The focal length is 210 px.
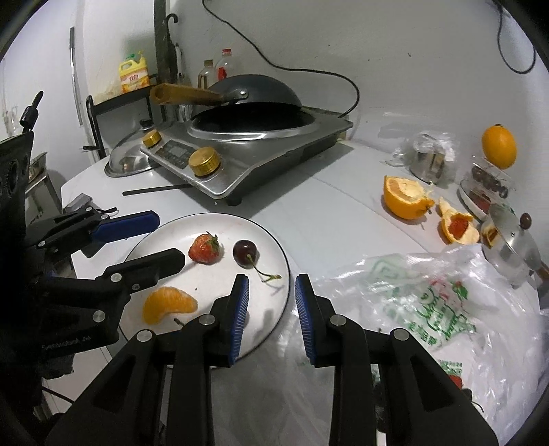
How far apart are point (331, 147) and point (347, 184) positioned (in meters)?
0.19

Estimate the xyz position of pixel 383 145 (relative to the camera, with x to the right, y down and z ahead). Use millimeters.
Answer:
(317, -223, 514)

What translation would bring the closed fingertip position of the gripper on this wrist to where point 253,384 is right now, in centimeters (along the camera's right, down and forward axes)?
(-1.7, 9.7, 1.0)

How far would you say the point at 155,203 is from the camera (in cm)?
33.6

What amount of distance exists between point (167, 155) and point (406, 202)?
0.40 metres

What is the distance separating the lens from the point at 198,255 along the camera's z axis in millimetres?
217

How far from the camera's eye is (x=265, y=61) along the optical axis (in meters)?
0.56

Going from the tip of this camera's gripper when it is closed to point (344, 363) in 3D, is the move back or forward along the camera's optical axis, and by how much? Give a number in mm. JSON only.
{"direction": "back", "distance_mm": 74}

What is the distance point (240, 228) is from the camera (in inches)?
9.81

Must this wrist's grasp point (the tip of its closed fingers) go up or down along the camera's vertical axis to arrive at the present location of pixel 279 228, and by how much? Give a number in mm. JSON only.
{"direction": "up", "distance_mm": 31}

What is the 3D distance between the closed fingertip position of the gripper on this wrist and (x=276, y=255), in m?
0.08

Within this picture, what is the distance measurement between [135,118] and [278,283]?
48.34 inches

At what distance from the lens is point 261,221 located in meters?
0.30

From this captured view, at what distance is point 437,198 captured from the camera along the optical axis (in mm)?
355

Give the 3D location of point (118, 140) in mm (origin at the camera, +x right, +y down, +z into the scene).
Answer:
(-844, -458, 868)

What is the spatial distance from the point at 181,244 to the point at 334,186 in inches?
10.70

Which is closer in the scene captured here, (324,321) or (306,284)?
(324,321)

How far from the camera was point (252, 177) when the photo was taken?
0.30 metres

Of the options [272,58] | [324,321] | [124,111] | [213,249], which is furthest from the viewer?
[124,111]

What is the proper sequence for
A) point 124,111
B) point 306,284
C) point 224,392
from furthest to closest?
point 124,111
point 224,392
point 306,284

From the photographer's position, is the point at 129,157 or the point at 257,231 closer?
the point at 257,231

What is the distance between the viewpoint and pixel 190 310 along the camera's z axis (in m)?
0.18

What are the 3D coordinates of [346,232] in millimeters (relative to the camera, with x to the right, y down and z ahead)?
(102, 11, 280)

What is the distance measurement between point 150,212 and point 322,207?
245mm

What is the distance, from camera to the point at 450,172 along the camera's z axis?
1.222 ft

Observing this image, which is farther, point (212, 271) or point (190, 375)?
point (212, 271)

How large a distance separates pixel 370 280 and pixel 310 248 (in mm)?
92
